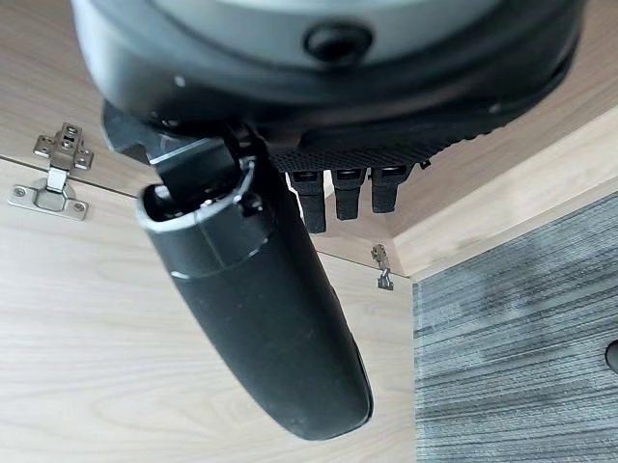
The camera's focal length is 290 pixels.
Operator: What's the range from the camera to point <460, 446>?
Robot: ~0.602 metres.
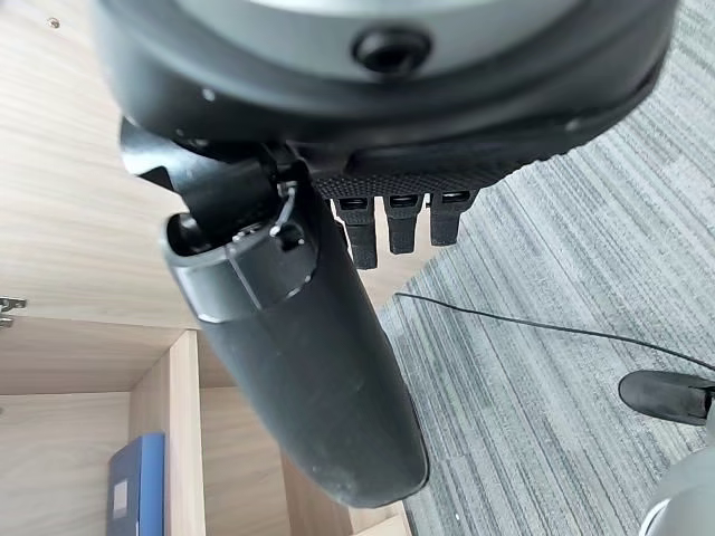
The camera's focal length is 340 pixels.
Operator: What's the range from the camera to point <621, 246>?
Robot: ~0.574 metres.
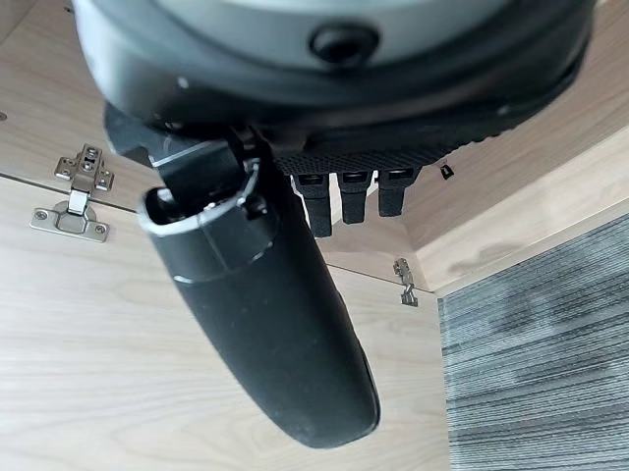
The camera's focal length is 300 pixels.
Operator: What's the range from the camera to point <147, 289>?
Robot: ~0.342 metres.
